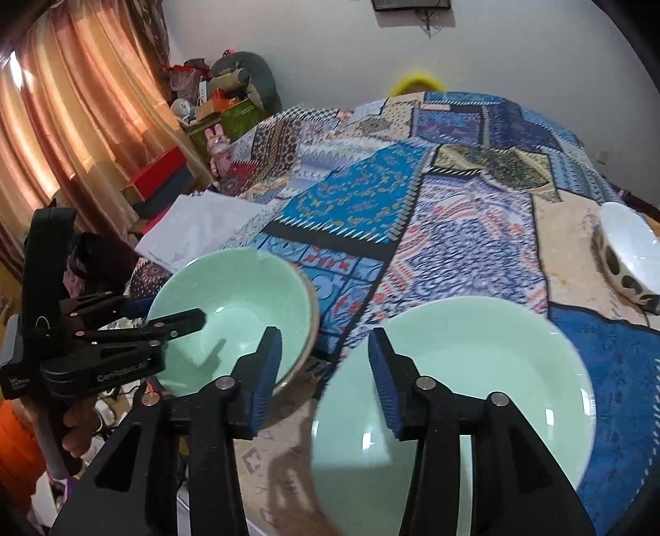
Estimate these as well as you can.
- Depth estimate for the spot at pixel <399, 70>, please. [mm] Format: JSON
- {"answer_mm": 1015}
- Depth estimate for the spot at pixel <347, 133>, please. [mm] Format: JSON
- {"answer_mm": 629}
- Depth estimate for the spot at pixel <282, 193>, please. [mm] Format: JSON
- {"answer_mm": 537}
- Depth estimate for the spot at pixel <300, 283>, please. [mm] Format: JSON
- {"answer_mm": 199}
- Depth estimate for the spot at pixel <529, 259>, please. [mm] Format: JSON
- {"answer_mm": 195}
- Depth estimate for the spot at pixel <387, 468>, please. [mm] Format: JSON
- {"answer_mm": 119}
